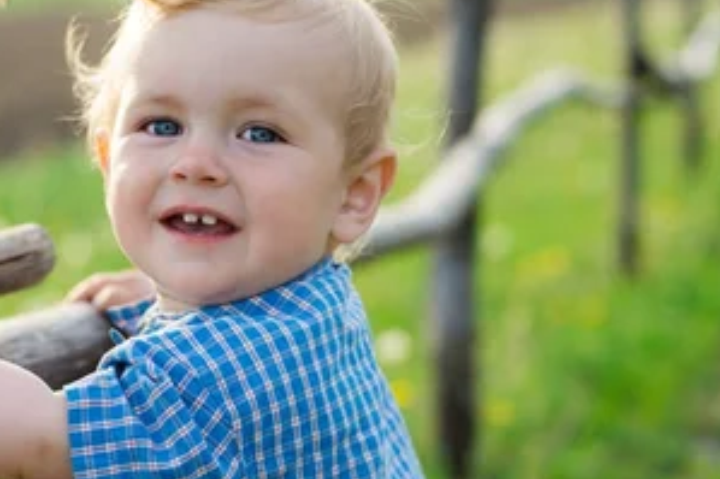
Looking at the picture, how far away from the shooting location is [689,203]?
25.1 feet

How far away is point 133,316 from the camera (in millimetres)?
1990

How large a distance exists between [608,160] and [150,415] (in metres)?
7.47

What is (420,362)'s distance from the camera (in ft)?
15.4

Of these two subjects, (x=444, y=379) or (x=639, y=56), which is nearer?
(x=444, y=379)

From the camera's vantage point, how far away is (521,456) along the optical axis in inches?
162

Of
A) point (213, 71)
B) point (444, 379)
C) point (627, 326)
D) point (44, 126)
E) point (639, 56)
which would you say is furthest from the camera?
point (44, 126)

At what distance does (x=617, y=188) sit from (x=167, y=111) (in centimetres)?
492

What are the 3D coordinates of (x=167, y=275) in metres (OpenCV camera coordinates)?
(-0.20, 0.04, 1.55)

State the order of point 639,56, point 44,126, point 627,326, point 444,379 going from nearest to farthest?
point 444,379, point 627,326, point 639,56, point 44,126

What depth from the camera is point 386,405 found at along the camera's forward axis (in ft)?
5.76

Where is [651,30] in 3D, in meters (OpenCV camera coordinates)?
(3.17, -2.29, 16.50)

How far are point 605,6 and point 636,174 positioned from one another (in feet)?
69.1

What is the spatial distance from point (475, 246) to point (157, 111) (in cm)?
253

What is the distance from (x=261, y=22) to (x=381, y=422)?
467 mm

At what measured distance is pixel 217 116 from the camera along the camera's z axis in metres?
1.54

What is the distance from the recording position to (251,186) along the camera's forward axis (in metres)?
1.54

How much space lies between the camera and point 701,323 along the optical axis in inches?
215

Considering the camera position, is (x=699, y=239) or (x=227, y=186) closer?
(x=227, y=186)

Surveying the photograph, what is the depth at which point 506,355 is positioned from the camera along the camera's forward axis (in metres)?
4.90

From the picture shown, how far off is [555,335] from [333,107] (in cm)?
357

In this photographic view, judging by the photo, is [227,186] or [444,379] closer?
[227,186]

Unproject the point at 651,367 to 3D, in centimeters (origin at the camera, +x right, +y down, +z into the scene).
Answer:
(93, 41, 484)
